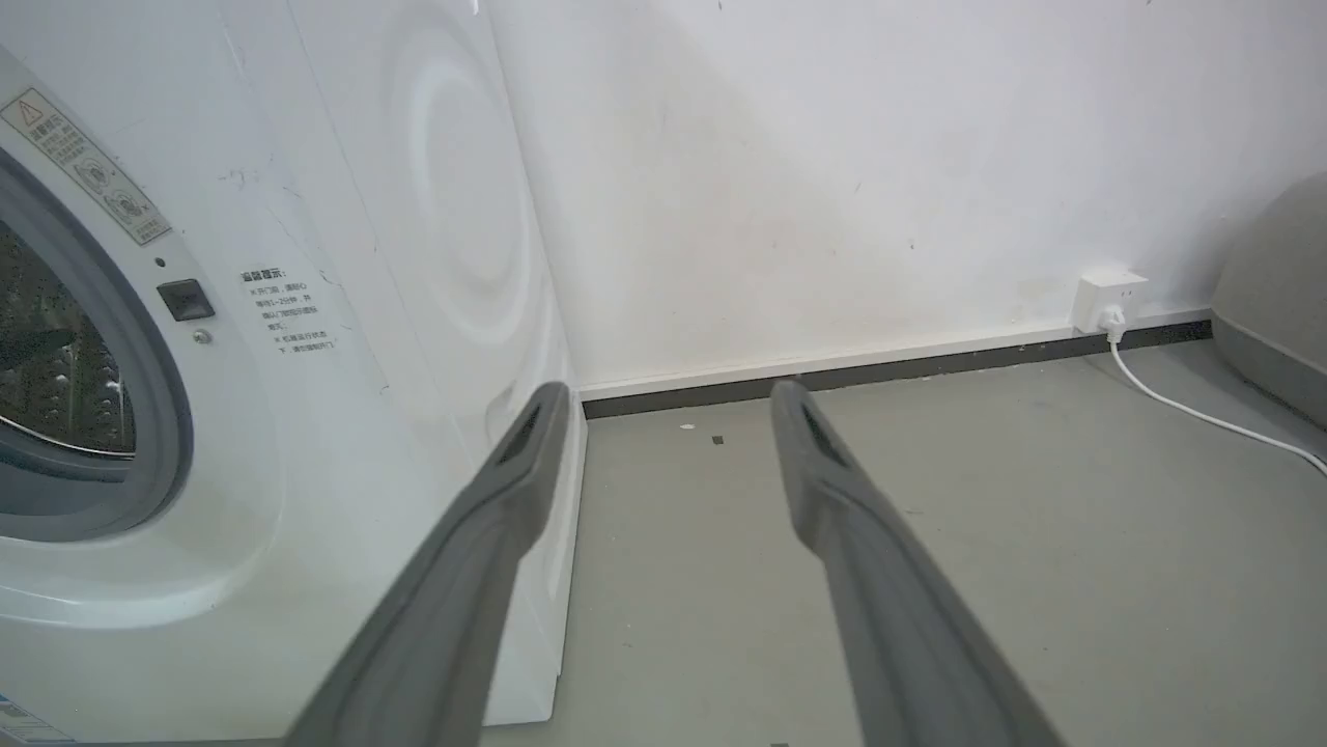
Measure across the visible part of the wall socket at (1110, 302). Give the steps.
Physical size ≈ 9.7 cm
Edges: (1076, 294), (1137, 309)
Apparent size = √((1137 - 1076)² + (309 - 294)²) = 63 px
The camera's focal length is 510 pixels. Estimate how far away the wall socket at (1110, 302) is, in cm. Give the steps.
Distance = focal length · physical size / apparent size = 510 · 9.7 / 63 = 78.5 cm
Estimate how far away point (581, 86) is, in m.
0.654
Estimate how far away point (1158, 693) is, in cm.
45.4
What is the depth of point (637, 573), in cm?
65.0
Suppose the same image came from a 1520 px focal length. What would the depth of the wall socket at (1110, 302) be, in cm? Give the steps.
Distance = focal length · physical size / apparent size = 1520 · 9.7 / 63 = 234.0 cm
